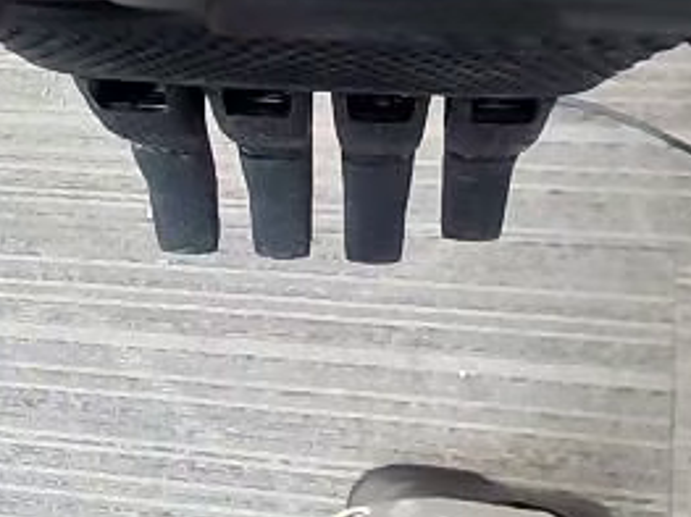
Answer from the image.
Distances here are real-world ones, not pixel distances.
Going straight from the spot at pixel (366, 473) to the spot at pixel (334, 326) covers 10.7 cm.
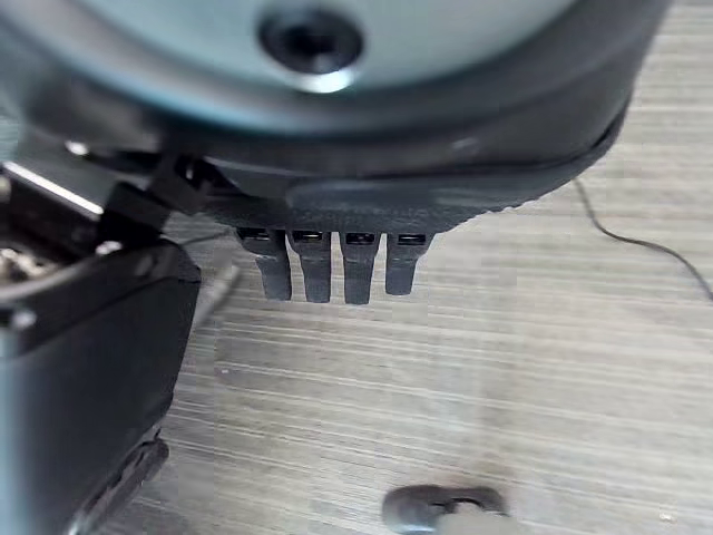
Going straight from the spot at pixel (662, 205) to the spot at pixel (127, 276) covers 74.7 cm.
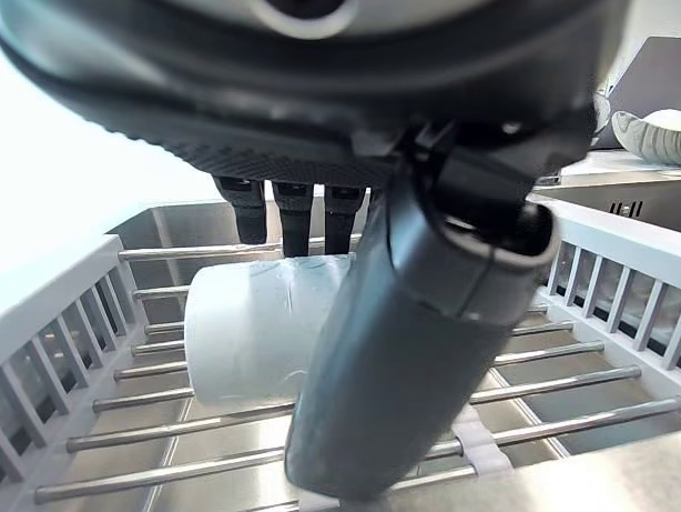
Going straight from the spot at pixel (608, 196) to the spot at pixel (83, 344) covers 52.3 cm.
